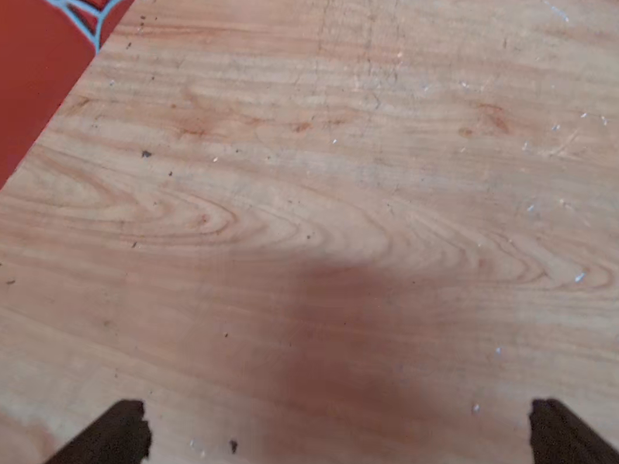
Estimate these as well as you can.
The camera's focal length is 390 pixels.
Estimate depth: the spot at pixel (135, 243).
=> 22.6 cm.
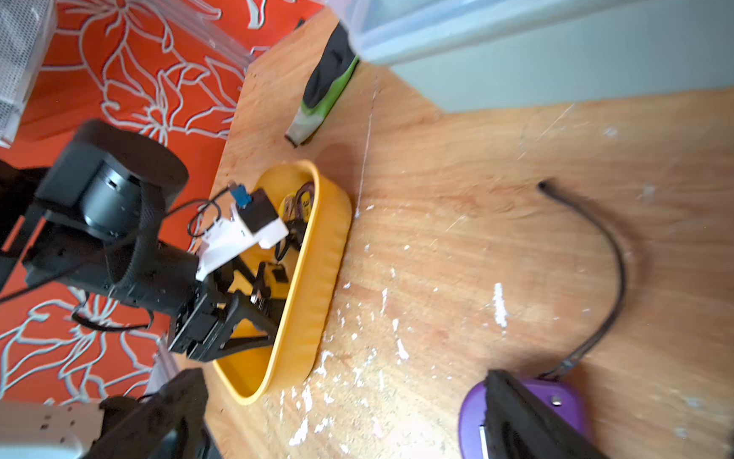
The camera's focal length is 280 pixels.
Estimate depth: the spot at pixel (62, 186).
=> 19.6 cm.
